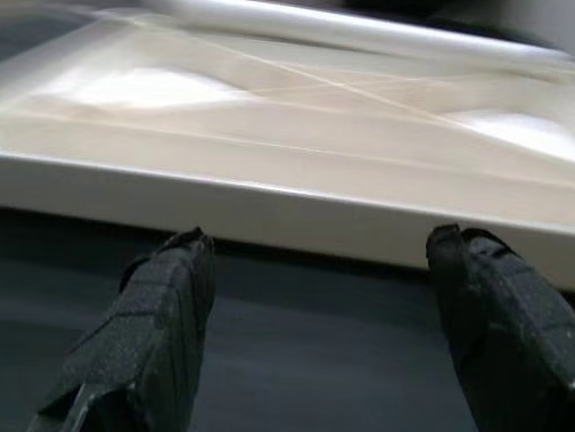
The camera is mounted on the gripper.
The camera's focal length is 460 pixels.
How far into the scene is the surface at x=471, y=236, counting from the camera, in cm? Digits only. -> 9
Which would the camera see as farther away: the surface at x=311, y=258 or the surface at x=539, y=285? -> surface at x=311, y=258
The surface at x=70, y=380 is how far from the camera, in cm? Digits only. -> 6
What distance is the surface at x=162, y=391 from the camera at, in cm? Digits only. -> 7
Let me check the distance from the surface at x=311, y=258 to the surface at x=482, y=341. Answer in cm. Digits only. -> 15
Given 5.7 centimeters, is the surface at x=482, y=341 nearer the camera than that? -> no
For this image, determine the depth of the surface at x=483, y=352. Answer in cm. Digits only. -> 8
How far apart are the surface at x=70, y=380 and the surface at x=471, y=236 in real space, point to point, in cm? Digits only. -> 7
